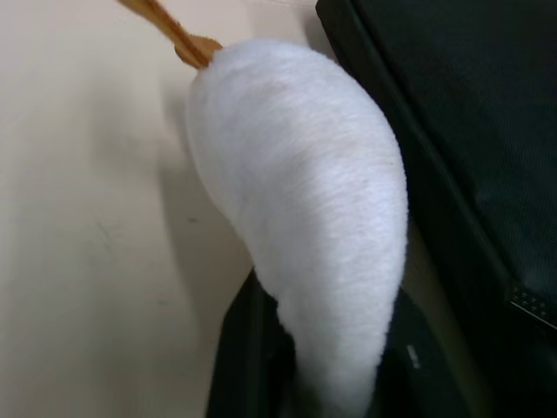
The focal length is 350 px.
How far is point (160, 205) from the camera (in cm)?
10.9
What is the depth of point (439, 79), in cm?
11.6
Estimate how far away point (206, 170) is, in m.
0.073
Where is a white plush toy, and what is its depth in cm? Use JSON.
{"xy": [294, 148], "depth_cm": 6.0}
